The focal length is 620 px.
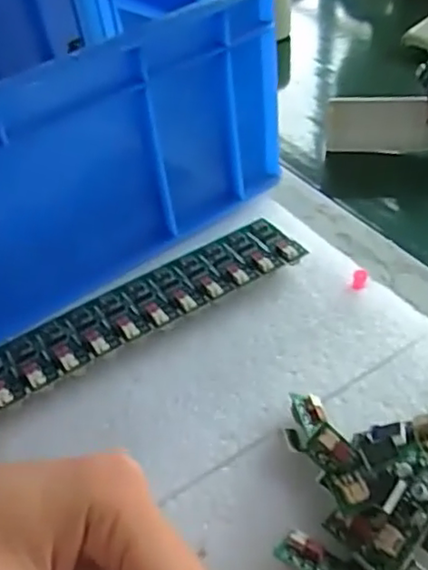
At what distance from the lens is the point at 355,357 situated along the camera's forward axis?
0.287 metres

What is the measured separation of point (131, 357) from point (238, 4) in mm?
182

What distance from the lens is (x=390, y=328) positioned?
29.9 centimetres

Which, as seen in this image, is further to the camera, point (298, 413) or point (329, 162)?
point (329, 162)

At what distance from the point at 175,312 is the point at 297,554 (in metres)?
0.136

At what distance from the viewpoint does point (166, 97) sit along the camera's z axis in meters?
0.325

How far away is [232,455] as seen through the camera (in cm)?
25.7

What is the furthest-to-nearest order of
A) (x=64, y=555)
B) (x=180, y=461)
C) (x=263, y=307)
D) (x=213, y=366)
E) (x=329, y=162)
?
(x=329, y=162), (x=263, y=307), (x=213, y=366), (x=180, y=461), (x=64, y=555)

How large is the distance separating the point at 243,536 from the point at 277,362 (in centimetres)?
8.7

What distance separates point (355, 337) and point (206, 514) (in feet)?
0.369

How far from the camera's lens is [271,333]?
0.307 metres

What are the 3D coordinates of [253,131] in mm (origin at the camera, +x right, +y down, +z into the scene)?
(24, -92, 375)

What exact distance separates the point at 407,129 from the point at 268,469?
1.050 feet

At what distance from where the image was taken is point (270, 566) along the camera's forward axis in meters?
0.219

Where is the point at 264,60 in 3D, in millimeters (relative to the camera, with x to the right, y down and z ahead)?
(28, -123, 340)

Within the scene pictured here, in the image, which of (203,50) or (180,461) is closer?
(180,461)

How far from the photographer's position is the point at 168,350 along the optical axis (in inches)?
11.93

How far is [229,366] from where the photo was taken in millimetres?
292

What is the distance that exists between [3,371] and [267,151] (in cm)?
20.6

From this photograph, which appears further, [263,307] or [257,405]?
[263,307]

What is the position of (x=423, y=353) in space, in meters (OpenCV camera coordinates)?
(0.098, 0.032, 0.284)

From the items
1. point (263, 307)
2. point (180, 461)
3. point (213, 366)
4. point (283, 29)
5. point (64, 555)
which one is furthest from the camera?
point (283, 29)

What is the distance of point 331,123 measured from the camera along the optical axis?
1.580 ft
